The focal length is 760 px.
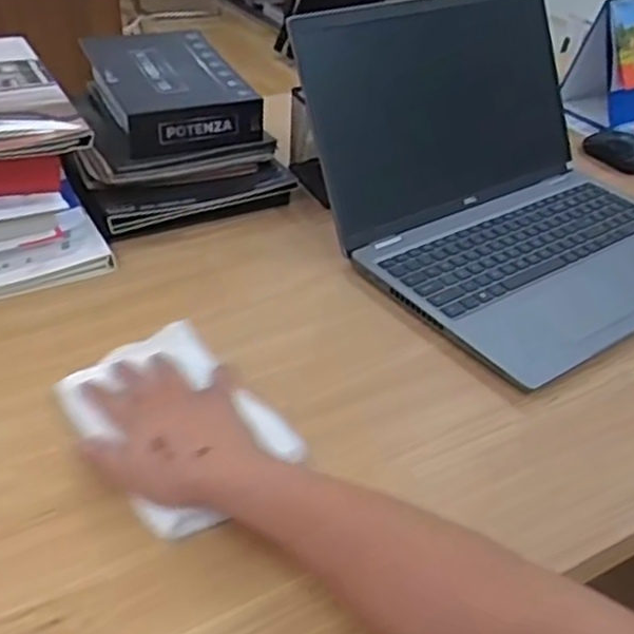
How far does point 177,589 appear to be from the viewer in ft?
1.474

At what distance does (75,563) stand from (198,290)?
329 mm

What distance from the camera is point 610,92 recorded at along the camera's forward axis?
3.294ft

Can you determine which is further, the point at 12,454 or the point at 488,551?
the point at 12,454

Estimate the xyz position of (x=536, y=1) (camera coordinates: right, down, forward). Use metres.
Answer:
(0.249, -0.358, 0.864)

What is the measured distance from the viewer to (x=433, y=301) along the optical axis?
0.684 meters

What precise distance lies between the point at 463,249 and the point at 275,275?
0.187 metres

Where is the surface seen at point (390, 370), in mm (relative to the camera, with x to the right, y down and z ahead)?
(66, 48, 680)

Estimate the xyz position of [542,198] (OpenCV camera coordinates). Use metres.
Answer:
(0.247, -0.129, 0.832)

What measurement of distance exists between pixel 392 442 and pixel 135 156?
0.382 m

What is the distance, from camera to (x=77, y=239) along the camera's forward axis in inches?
28.09

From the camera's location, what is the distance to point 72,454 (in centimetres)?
53.4

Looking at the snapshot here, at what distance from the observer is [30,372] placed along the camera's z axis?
0.631 m

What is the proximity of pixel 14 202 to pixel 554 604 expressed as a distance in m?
0.557

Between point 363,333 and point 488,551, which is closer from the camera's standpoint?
point 488,551

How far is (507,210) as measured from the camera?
81.2cm

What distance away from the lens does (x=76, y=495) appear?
50.4cm

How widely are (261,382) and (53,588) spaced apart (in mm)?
320

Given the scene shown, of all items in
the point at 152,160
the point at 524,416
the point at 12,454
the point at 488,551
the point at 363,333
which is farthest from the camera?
the point at 152,160

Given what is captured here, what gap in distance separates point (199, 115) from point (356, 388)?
324 mm

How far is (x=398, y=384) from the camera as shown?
678mm

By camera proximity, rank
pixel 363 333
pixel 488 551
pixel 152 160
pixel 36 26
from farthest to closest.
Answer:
pixel 36 26 → pixel 152 160 → pixel 363 333 → pixel 488 551

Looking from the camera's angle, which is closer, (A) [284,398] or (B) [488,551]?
(B) [488,551]
